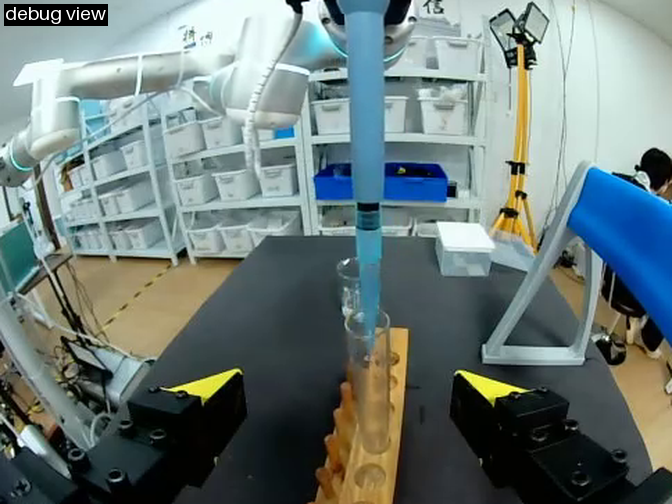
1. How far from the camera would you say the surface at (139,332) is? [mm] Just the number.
1601
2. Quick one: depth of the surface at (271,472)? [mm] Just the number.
228
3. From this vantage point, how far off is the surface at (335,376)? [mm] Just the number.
350
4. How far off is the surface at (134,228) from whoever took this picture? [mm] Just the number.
2543
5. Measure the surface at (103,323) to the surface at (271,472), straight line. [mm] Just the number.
2304
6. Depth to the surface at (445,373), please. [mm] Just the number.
333
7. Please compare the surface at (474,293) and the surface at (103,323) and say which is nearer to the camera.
surface at (474,293)
